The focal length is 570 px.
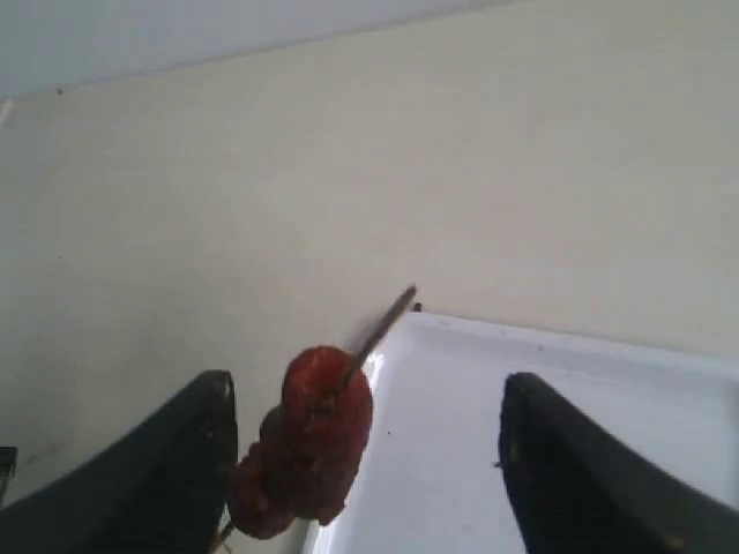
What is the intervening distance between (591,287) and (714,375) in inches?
2.39

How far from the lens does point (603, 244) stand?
0.27 metres

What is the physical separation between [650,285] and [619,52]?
130 mm

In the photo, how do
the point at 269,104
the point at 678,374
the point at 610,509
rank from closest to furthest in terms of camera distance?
1. the point at 610,509
2. the point at 678,374
3. the point at 269,104

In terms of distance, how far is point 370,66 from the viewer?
1.313ft

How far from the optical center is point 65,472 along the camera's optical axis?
1.369 feet

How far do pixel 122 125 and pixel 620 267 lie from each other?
477mm

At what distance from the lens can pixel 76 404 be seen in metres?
0.44

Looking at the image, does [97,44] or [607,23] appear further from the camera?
[97,44]

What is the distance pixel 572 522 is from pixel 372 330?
0.743 ft

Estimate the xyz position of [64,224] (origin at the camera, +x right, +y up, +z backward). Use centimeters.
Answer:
(-29.0, 2.9, -54.8)

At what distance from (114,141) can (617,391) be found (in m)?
0.50

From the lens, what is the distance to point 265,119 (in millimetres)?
441

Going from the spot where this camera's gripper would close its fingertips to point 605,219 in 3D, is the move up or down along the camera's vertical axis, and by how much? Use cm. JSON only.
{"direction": "up", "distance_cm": 4.8}

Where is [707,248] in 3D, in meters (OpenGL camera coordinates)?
(0.145, 0.002, -0.246)

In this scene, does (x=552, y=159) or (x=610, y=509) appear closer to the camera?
(x=610, y=509)

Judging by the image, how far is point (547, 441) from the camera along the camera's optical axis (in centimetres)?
9.4

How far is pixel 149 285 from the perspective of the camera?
444 mm

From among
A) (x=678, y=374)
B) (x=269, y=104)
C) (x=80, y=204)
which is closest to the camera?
(x=678, y=374)

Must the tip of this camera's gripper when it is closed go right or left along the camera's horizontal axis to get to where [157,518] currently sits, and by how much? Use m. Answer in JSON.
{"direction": "left", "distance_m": 0.029}

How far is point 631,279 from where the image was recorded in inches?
10.14

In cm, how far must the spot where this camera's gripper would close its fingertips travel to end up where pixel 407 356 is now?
18.3

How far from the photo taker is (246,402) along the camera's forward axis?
351mm

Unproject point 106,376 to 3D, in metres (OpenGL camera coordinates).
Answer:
(-0.196, -0.092, -0.432)

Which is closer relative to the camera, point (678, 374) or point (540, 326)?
point (678, 374)

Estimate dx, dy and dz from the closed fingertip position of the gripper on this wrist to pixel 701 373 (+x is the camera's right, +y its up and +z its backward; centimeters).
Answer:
(13.2, -1.5, -10.6)

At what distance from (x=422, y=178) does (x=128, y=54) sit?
36.0 cm
